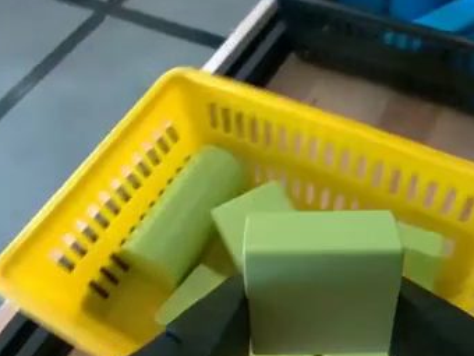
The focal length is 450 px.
**Looking at this photo directly, which side of the picture is the yellow bin at (98, 215) on, right or left?**
left

**Should someone behind the camera, looking the same way, grab the light green block at (319, 278) with their left or right hand to avoid reaching across their body?**
right

